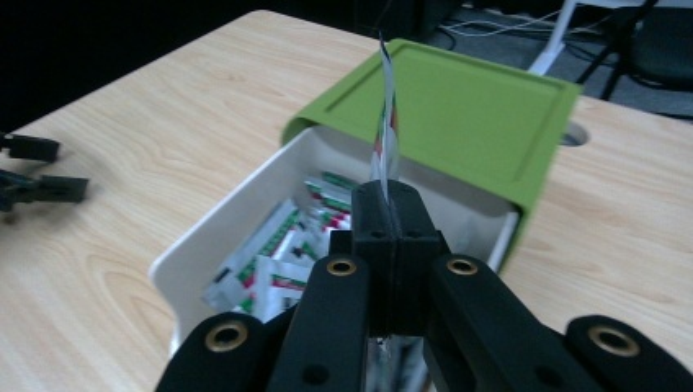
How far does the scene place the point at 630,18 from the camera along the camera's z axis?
83.6 cm

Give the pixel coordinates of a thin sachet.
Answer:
[384,115]

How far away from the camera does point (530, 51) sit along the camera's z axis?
1737mm

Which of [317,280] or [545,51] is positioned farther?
[545,51]

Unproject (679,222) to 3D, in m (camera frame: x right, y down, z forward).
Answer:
(0.288, 0.024, 0.305)

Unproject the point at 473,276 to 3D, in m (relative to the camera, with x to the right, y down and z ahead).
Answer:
(0.025, 0.016, 0.070)

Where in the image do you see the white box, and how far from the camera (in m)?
(237,221), 0.200 m

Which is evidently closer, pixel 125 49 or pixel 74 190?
pixel 74 190

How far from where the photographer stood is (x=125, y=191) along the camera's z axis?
1.165 ft

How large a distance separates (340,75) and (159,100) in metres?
0.242

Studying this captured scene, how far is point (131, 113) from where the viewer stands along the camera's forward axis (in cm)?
44.6

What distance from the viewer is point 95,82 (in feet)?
2.528

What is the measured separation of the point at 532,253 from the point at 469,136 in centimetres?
14.8

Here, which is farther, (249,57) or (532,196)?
(249,57)

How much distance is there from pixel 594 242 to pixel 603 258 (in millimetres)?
16

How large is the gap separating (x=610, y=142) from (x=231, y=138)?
41.5cm

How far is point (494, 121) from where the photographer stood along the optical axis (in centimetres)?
20.9

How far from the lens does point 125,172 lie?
14.73 inches

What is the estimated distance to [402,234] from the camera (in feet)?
0.262
